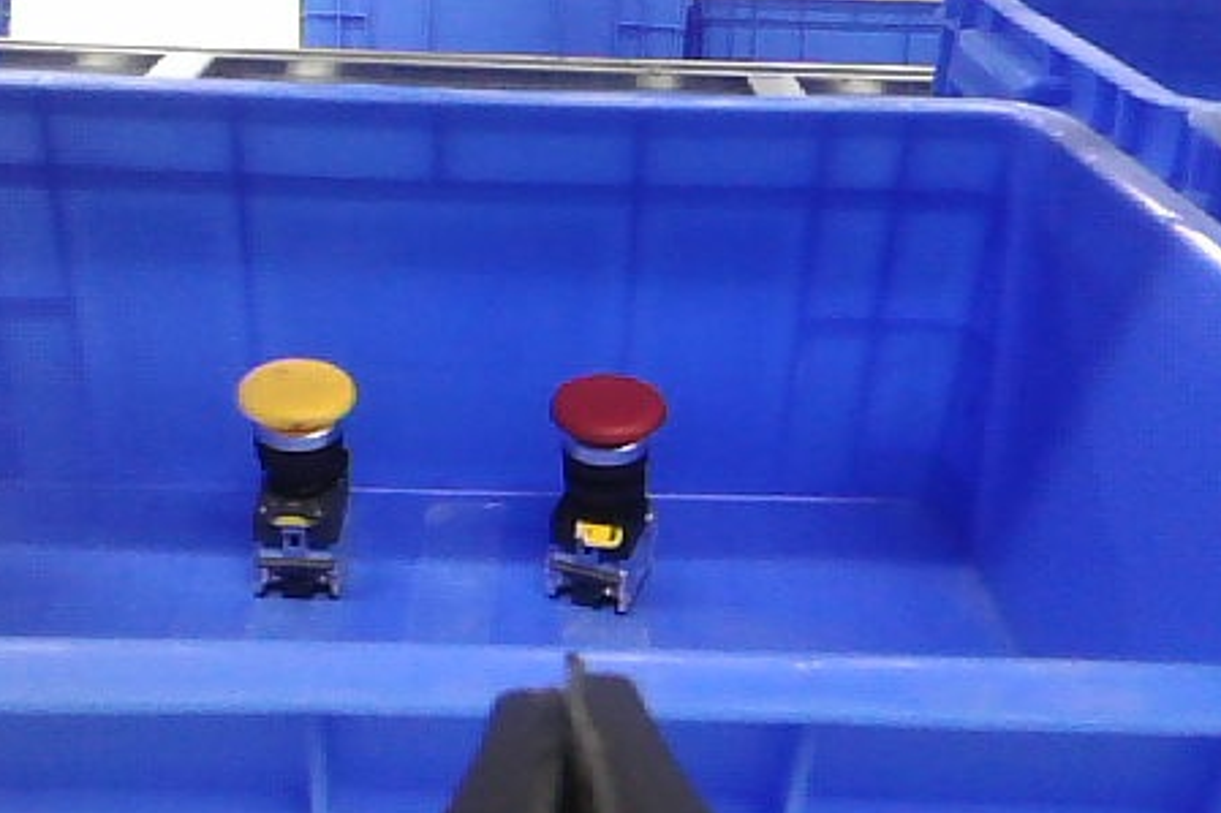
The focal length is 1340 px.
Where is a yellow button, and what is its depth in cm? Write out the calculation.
Pixel: (297, 395)
Edges: (237, 396), (354, 396)
Span in pixels = 354 - 237 = 117 px
True span ≈ 3.7 cm
Depth = focal length · true span / span in pixels = 1340 · 3.7 / 117 = 42.4 cm
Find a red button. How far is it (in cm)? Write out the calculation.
Pixel: (599, 409)
Edges: (553, 411), (664, 411)
Span in pixels = 664 - 553 = 111 px
True span ≈ 3.7 cm
Depth = focal length · true span / span in pixels = 1340 · 3.7 / 111 = 44.7 cm
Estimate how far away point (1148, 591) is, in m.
0.36
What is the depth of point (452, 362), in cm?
50.0
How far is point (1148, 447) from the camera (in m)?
0.37
